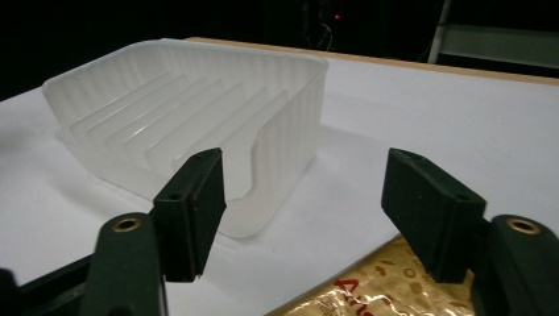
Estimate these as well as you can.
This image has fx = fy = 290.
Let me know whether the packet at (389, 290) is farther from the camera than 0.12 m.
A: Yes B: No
A: Yes
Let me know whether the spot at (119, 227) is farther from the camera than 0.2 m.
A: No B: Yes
A: No
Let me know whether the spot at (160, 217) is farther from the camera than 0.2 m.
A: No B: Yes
A: No
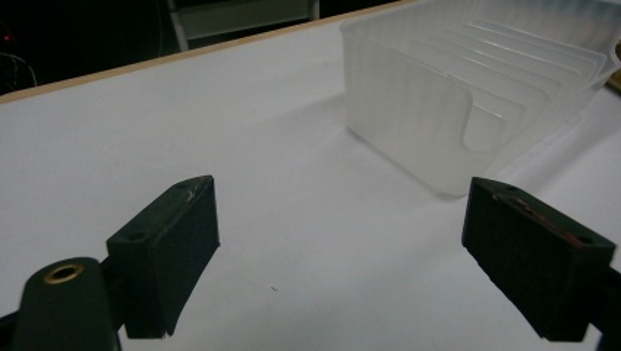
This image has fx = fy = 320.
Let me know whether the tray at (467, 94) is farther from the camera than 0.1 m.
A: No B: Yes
B: Yes
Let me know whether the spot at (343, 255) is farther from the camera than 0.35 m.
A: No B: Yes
A: No
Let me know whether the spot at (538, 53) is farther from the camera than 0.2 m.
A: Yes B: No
A: Yes
